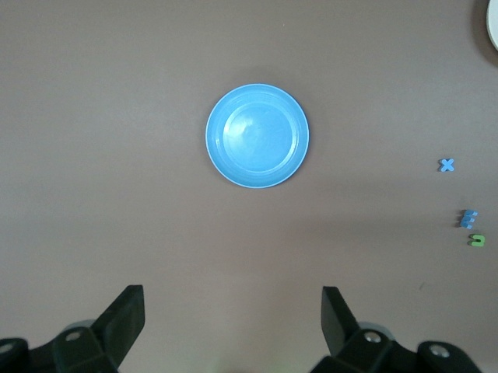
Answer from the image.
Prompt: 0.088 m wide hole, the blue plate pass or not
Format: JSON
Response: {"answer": false}

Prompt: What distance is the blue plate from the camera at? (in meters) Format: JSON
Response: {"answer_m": 0.597}

